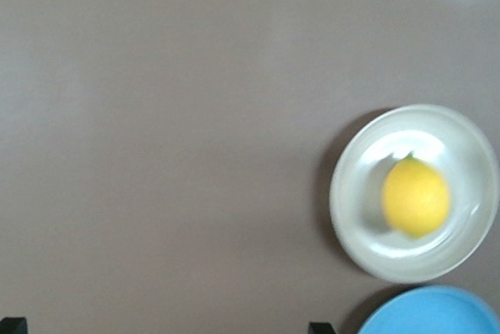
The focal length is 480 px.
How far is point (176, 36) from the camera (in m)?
0.511
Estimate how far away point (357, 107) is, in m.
0.539
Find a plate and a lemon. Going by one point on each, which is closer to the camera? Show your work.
Plate: pixel (432, 132), depth ≈ 53.8 cm
Lemon: pixel (416, 191), depth ≈ 48.9 cm
Compare the depths: 48.9 < 53.8
Answer: lemon
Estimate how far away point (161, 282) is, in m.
0.530
